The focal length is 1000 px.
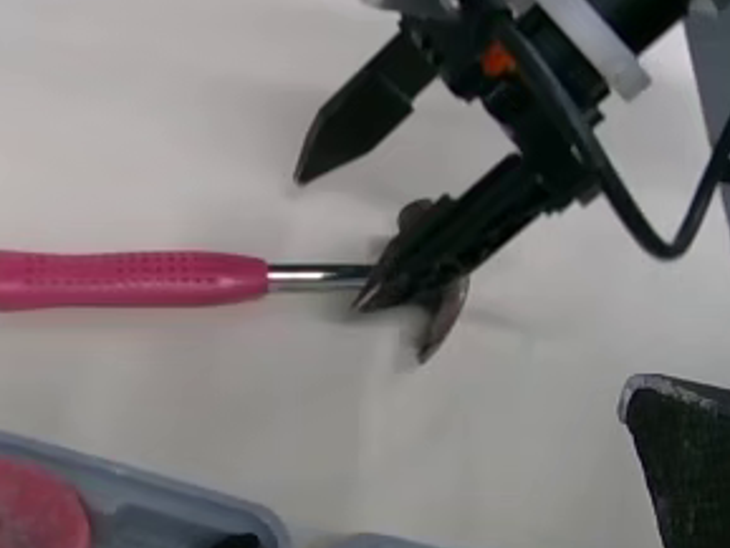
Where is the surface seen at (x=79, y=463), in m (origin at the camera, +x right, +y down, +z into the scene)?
(-0.082, 0.055, 0.277)

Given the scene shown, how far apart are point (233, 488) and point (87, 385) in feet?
0.205

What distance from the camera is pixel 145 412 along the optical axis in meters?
0.316

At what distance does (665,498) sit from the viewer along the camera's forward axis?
10.0 cm

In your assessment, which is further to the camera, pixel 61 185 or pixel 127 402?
pixel 61 185

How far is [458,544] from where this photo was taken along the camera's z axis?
30.3cm

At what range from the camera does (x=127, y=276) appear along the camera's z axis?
346 mm

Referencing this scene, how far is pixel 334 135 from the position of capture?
1.278ft

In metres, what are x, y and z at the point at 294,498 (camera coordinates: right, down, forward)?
(-0.022, 0.069, 0.302)

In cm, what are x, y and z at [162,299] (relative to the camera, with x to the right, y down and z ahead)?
(-7.3, 0.9, 35.1)

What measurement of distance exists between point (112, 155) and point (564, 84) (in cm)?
19.3

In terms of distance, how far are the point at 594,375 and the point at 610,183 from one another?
0.096 metres

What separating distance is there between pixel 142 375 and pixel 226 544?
7.8cm

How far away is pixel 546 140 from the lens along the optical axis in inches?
11.87

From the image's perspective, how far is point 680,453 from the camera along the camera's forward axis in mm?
98

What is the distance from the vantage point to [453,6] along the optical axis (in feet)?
0.960

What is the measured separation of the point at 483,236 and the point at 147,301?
0.390 feet

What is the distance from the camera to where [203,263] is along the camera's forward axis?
35.9cm

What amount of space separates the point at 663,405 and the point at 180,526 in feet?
0.657
